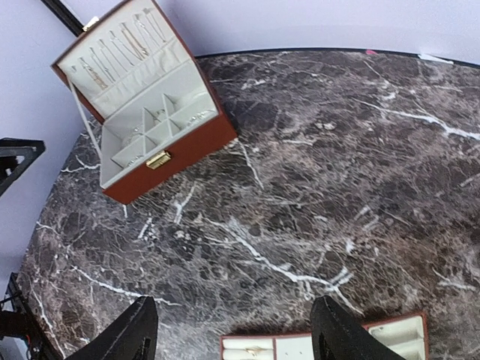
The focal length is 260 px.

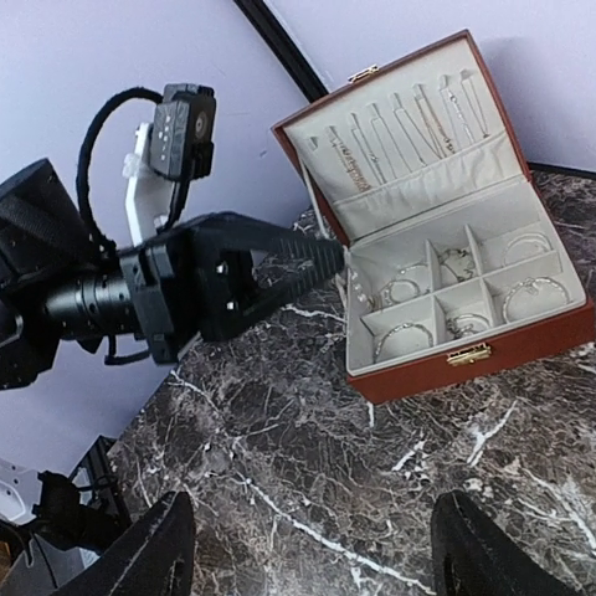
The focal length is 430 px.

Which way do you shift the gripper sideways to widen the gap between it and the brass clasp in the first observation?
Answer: right
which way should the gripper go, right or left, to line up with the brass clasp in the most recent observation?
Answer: right
